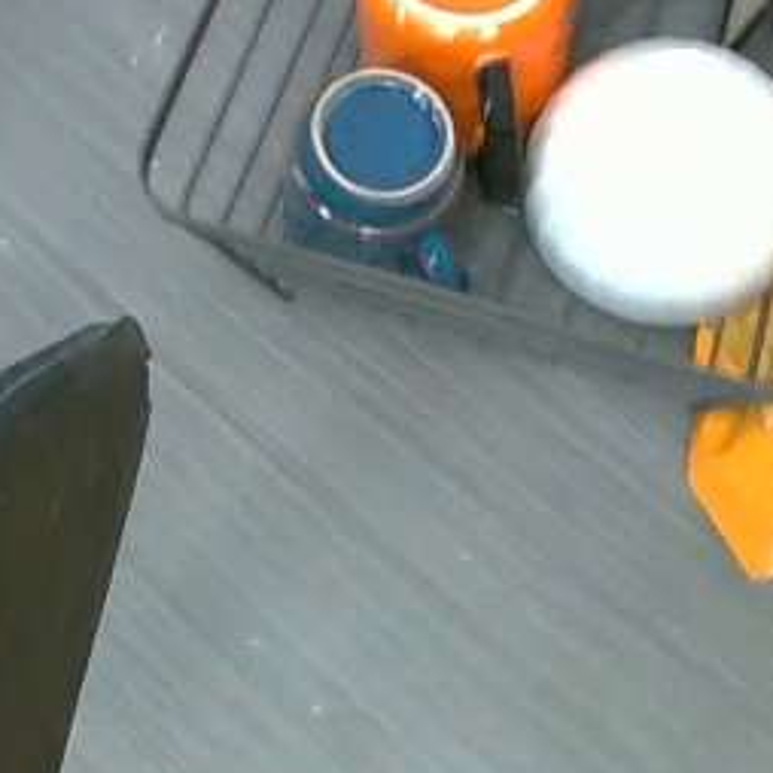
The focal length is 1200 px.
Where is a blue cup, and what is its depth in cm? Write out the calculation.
Location: (375, 159)
Endpoints: (368, 262), (419, 83)
Size in pixels = √((419 − 368)² + (262 − 83)²) = 186 px
Physical size ≈ 6.9 cm
Depth = focal length × physical size ÷ size in pixels = 1200 × 6.9 ÷ 186 = 44.5 cm
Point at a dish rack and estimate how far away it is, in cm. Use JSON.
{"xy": [275, 34], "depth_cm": 55.9}
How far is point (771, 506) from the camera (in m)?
0.432
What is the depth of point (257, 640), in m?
0.450
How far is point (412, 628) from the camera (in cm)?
45.2
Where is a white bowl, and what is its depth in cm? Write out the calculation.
Location: (668, 150)
Endpoints: (669, 41), (669, 324)
Size in pixels = 324 − 41 = 283 px
Physical size ≈ 10.9 cm
Depth = focal length × physical size ÷ size in pixels = 1200 × 10.9 ÷ 283 = 46.2 cm
